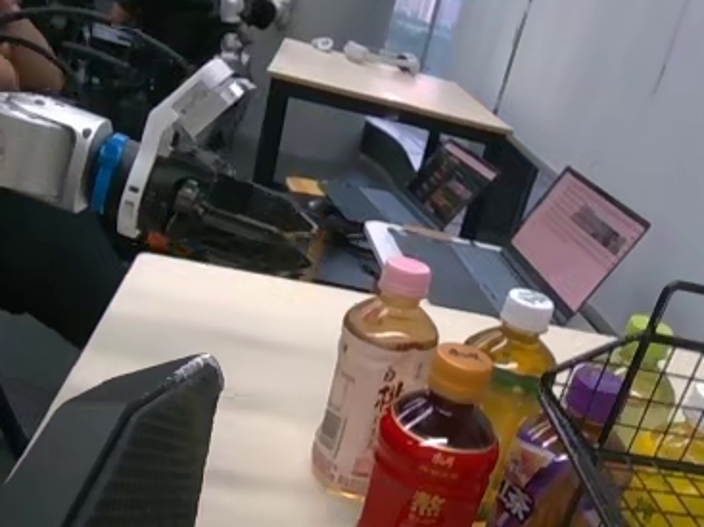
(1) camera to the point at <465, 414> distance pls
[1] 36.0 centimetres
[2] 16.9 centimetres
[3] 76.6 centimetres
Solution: 1
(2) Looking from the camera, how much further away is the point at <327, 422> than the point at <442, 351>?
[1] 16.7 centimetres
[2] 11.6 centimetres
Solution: 2
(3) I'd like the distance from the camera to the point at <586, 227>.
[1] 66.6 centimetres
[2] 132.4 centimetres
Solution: 2
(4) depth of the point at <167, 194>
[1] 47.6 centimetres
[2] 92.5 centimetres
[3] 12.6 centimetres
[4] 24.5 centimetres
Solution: 1
